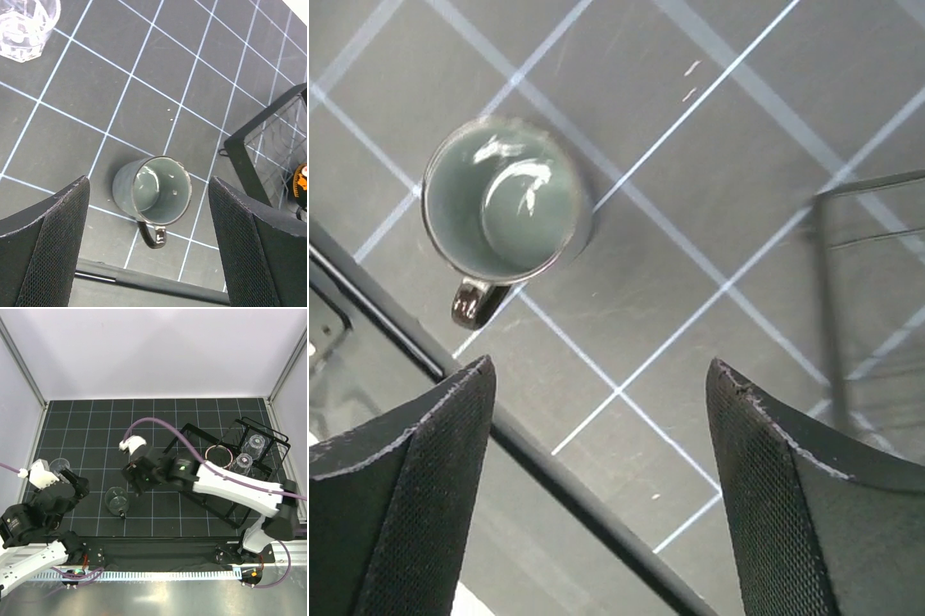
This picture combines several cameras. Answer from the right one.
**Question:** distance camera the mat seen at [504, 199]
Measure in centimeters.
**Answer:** About 36.0 centimeters.

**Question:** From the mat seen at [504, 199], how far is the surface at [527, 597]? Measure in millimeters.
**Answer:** About 304 millimeters.

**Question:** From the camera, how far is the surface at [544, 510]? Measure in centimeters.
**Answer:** About 38.0 centimeters.

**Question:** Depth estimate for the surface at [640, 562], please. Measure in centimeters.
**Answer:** About 38.6 centimeters.

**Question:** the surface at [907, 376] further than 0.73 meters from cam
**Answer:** No.

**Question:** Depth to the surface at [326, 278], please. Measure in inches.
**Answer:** About 14.7 inches.

